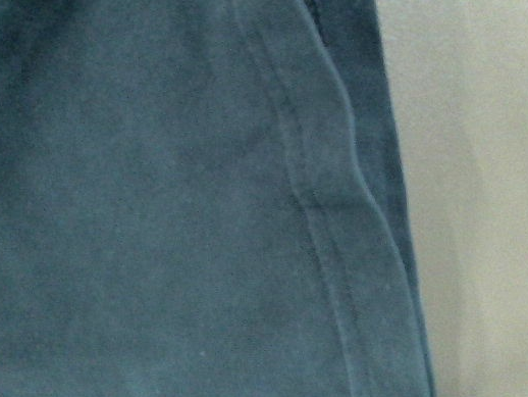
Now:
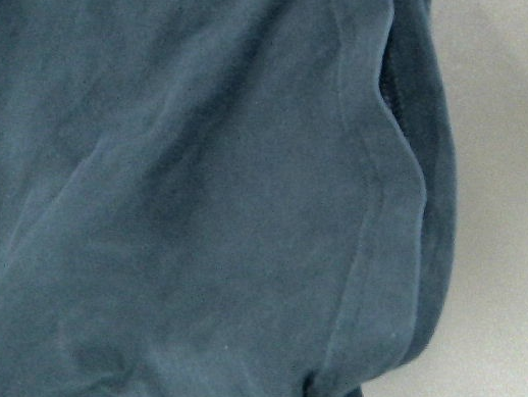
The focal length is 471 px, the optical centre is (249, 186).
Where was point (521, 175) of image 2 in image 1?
[484, 108]
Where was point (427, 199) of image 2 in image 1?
[351, 133]
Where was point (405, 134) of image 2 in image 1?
[320, 34]
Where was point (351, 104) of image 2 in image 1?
out of view
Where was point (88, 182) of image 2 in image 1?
out of view
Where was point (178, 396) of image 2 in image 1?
out of view
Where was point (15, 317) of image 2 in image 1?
out of view
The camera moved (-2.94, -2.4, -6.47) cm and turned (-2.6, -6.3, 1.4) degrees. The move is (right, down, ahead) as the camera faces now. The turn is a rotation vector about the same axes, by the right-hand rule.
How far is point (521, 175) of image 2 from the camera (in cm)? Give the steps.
Match in image 1: (484, 108)
Lens distortion: small
Without the rotation = (484, 108) rotated by (2.6, 6.3, -1.4) degrees = (553, 73)
Shift in y = 73 - 175 = -102 px
Pixels from centre = 73 - 186 = -113 px
Depth = (focal length * move down - pixels from centre * move ahead) / shift = (471 * (-2.4) - (-113) * (-6.47)) / (-102) = (-1130.4 - 731.11) / (-102) = -1861.51 / (-102) = 18.3 cm
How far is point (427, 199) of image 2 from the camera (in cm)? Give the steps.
Match in image 1: (351, 133)
Lens distortion: small
Without the rotation = (351, 133) rotated by (2.6, 6.3, -1.4) degrees = (406, 106)
Shift in y = 106 - 199 = -93 px
Pixels from centre = 106 - 186 = -80 px
Depth = (focal length * move down - pixels from centre * move ahead) / shift = (471 * (-2.4) - (-80) * (-6.47)) / (-93) = (-1130.4 - 517.6) / (-93) = -1648 / (-93) = 17.7 cm
